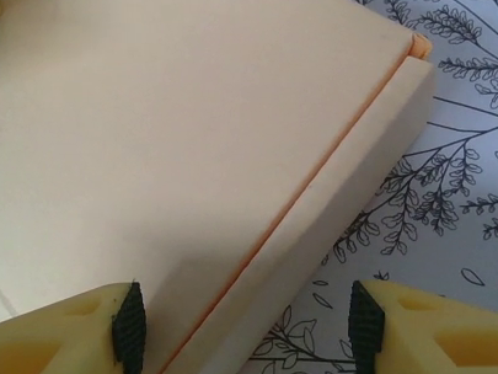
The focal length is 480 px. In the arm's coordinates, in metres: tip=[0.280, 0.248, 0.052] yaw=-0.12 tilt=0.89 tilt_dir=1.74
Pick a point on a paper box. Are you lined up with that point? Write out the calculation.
Paper box: at (175, 116)
Where the gripper would land, going straight down: (254, 305)
Gap right in the image ~ -0.016 m
Gap up in the image ~ 0.042 m
Image right, in the arm's axes = (cos(yaw), sin(yaw)) = (cos(-0.12), sin(-0.12)) = (0.993, -0.120)
Image up, in the arm's axes = (-sin(yaw), cos(yaw)) = (0.120, 0.993)
Move = gap right * image right + gap up * image up = -0.016 * (0.993, -0.120) + 0.042 * (0.120, 0.993) = (-0.011, 0.044) m
New position = tip + move = (0.280, 0.248) + (-0.011, 0.044) = (0.269, 0.292) m
Distance to move = sqrt((-0.011)**2 + 0.044**2) = 0.045 m
Lined up (within 0.02 m)? 0.045 >= 0.02, so no
